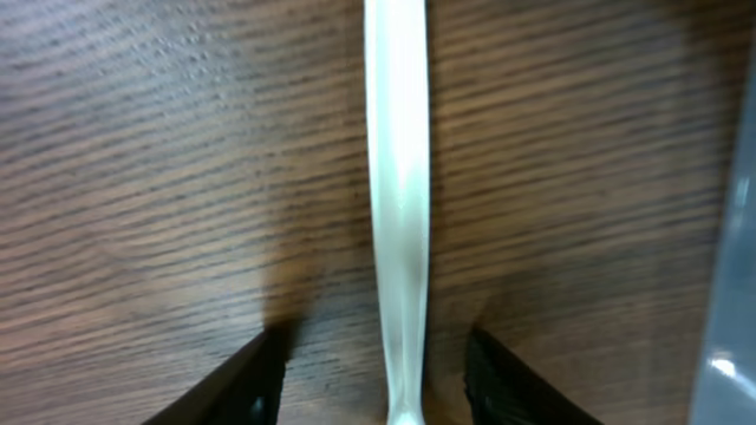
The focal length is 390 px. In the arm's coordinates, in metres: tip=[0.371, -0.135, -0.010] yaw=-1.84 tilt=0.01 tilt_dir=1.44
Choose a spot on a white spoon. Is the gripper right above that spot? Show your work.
White spoon: pixel (408, 265)
Spot straight below the gripper: (374, 343)
Error right in the image ≈ 0.007 m
Error up in the image ≈ 0.026 m
Image right, in the arm's axes = (cos(yaw), sin(yaw)) = (cos(-1.84), sin(-1.84)) = (-0.266, -0.964)
Image up, in the arm's axes = (-sin(yaw), cos(yaw)) = (0.964, -0.266)
Move = error right × image right + error up × image up = 0.007 × (-0.266, -0.964) + 0.026 × (0.964, -0.266) = (0.023, -0.014) m
Goal = tip + move = (0.371, -0.135) + (0.023, -0.014) = (0.394, -0.149) m
Distance to move = √(0.023² + (-0.014)²) = 0.027 m
Lined up (within 0.02 m)? 0.027 ≥ 0.02, so no
